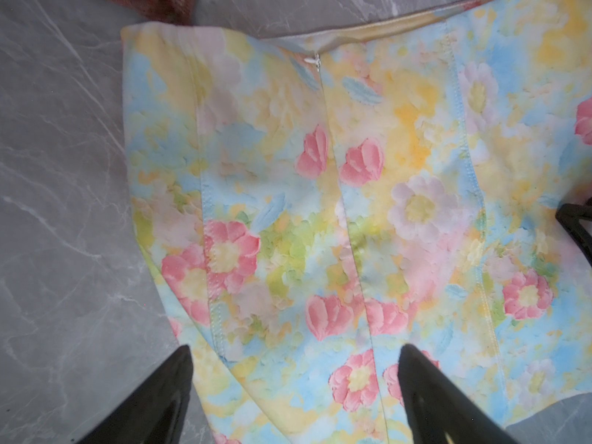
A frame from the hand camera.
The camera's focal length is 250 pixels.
1. Where does the pastel floral skirt sit relative to the end effector, in its frame, along all three axes?
(1) left 0.05 m, then up 0.04 m, then forward 0.12 m
(2) right 0.05 m, then down 0.04 m, then forward 0.12 m
(3) left 0.05 m, then down 0.04 m, then forward 0.12 m
(4) right 0.05 m, then up 0.04 m, then forward 0.12 m
(4)
